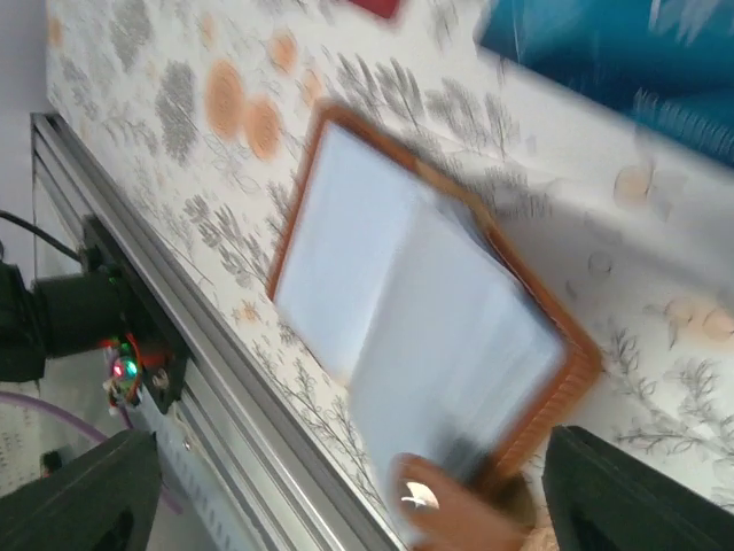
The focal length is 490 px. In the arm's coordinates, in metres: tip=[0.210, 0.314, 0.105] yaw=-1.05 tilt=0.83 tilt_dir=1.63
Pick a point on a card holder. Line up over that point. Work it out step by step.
Card holder: at (578, 370)
Where the gripper would land: (493, 392)
Offset right in the picture ≈ 0.021 m
Offset up in the picture ≈ 0.009 m
Picture right, in the arm's axes = (cos(yaw), sin(yaw)) = (cos(-1.05), sin(-1.05)) = (0.498, -0.867)
Picture up, in the arm's axes = (-sin(yaw), cos(yaw)) = (0.867, 0.498)
Move = offset right · picture right + offset up · picture up = 0.021 · (0.498, -0.867) + 0.009 · (0.867, 0.498) = (0.018, -0.014) m
Target = tip + move = (0.210, 0.314) + (0.018, -0.014) = (0.228, 0.300) m
Distance to move = √(0.018² + (-0.014)²) = 0.023 m
Lined up already (within 0.02 m)? 0.023 ≥ 0.02, so no
